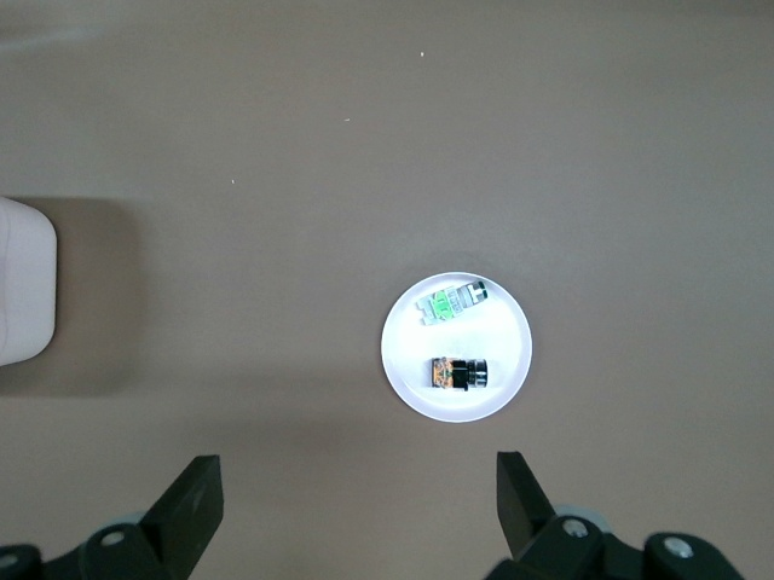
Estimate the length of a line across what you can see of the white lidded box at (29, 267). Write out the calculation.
Real span ≈ 18.2 cm
Endpoints: (29, 207), (29, 359)
Apparent span = 359 - 207 = 152 px
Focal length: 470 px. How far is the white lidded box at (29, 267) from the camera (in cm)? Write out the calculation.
Distance from the camera = focal length · real span / apparent span = 470 · 18.2 / 152 = 56.3 cm
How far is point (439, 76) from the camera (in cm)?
59.4
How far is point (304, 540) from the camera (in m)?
0.587
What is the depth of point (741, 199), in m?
0.584
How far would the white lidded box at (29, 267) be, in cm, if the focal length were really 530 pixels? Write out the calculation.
Distance from the camera = focal length · real span / apparent span = 530 · 18.2 / 152 = 63.5 cm
